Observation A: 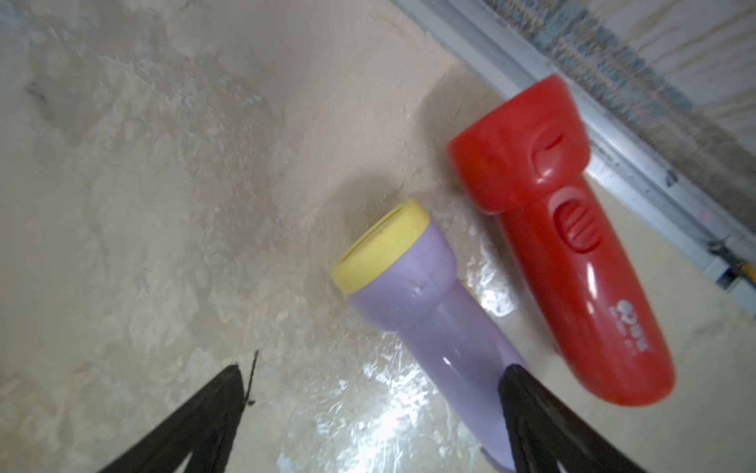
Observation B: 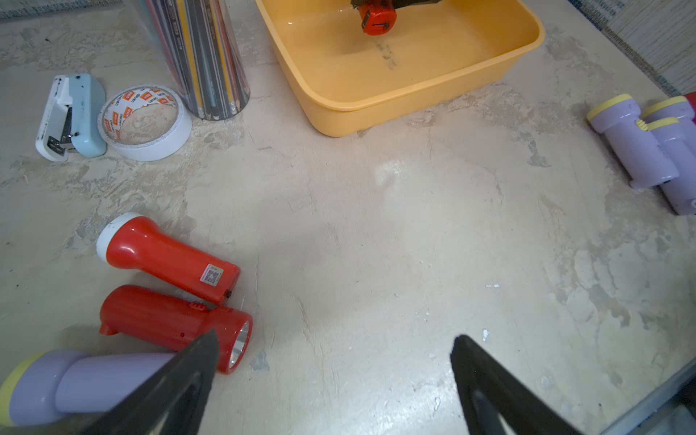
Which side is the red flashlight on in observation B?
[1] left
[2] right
1
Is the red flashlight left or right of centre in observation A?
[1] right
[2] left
1
